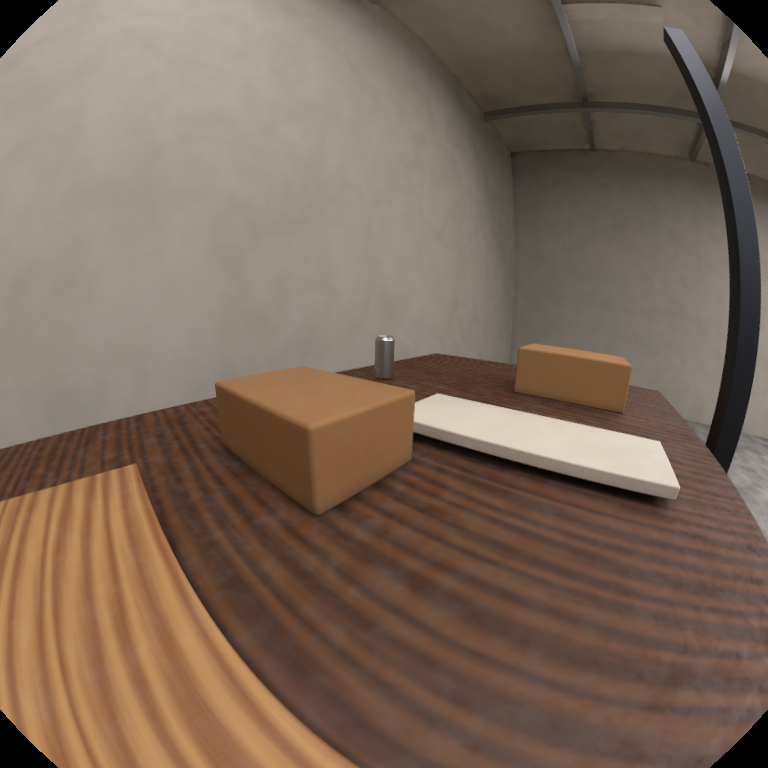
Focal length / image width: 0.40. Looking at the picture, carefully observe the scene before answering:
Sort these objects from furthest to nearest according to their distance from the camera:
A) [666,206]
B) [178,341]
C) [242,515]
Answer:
[666,206], [178,341], [242,515]

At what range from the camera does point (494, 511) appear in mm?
515

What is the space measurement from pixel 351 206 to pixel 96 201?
160.0cm

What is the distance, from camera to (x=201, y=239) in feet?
3.82

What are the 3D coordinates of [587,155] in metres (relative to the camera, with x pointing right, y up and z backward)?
(3.774, 4.238, -3.576)

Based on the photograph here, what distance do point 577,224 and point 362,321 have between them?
15.656 ft

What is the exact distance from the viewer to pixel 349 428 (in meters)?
0.52

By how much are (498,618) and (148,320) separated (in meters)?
1.54

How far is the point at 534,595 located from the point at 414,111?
11.484ft

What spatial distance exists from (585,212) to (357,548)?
6.08m

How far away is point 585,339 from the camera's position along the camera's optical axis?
4.52 metres

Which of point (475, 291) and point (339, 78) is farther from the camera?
point (475, 291)

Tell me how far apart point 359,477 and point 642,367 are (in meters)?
5.63

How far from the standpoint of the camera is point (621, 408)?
1038mm

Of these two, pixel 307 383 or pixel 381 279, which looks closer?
pixel 307 383

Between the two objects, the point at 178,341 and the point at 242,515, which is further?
the point at 178,341

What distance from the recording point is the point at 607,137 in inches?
115.55

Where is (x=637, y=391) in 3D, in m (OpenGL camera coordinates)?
(1.606, -0.048, -1.452)

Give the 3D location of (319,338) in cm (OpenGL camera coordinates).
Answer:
(-41.1, 29.0, -188.9)

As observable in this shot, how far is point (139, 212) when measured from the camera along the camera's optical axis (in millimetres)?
881

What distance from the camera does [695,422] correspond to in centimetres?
325.9

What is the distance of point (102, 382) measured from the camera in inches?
36.05

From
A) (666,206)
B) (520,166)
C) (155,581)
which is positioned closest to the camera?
(155,581)
